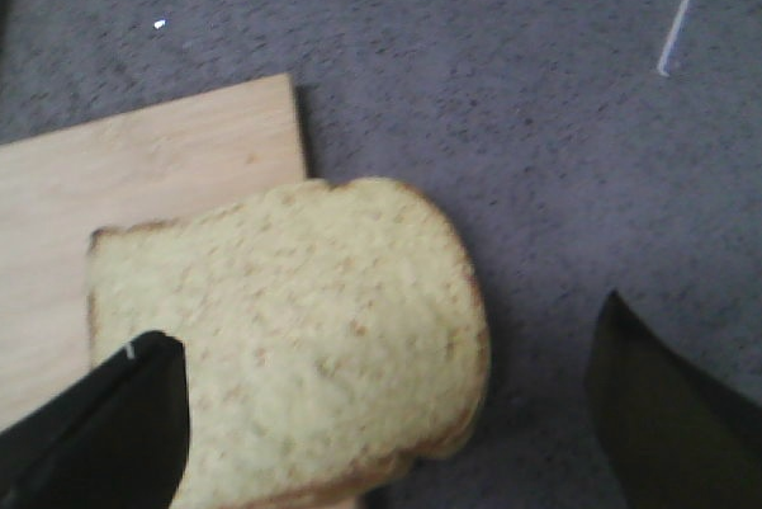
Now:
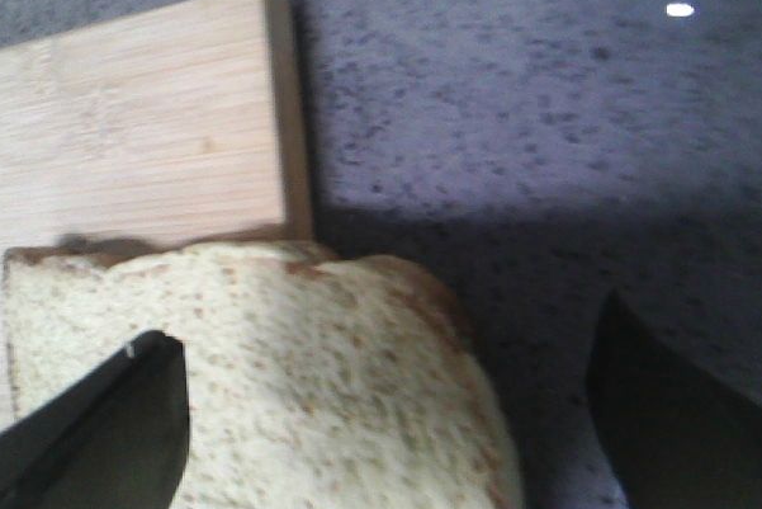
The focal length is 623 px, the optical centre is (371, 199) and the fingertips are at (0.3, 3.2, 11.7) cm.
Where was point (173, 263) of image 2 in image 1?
[246, 202]
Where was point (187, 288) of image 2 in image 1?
[257, 216]
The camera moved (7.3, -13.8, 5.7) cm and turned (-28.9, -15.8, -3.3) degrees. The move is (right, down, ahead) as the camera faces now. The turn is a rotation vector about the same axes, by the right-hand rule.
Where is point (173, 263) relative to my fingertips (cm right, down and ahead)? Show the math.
Same point in image 1: (246, 202)
Lens distortion: small
Corrected for the turn = (246, 202) rotated by (28.9, 15.8, 3.3) degrees = (428, -143)
Disparity in y = -143 - 263 = -406 px
Pixels from centre = -143 - 199 = -342 px
Depth = (focal length · move down - pixels from centre · move ahead) / disparity = (623 · (-13.8) - (-342) · 5.7) / (-406) = (-8597.4 - (-1949.4)) / (-406) = -6648 / (-406) = 16.4 cm
Right of the camera = (x - centre x) · depth / focal length = (173 - 371) · 16.4 / 623 = -5.2 cm
Down from the camera = (y - centre y) · depth / focal length = (263 - 199) · 16.4 / 623 = 1.7 cm
From the fingertips = (right, down, depth) - fingertips = (-5.2, 1.7, 16.4) - (0.3, 3.2, 11.7) = (-5.5, -1.5, 4.7) cm
Between the fingers? no
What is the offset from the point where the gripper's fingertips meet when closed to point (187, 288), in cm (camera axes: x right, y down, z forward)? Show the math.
Same point in image 1: (257, 216)
Lens distortion: small
Corrected for the turn = (257, 216) rotated by (28.9, 15.8, 3.3) degrees = (440, -125)
Disparity in y = -125 - 288 = -413 px
Pixels from centre = -125 - 199 = -324 px
Depth = (focal length · move down - pixels from centre · move ahead) / disparity = (623 · (-13.8) - (-324) · 5.7) / (-413) = (-8597.4 - (-1846.8)) / (-413) = -6750.6 / (-413) = 16.3 cm
Right of the camera = (x - centre x) · depth / focal length = (187 - 371) · 16.3 / 623 = -4.8 cm
Down from the camera = (y - centre y) · depth / focal length = (288 - 199) · 16.3 / 623 = 2.3 cm
From the fingertips = (right, down, depth) - fingertips = (-4.8, 2.3, 16.3) - (0.3, 3.2, 11.7) = (-5.1, -0.9, 4.6) cm
Between the fingers? no
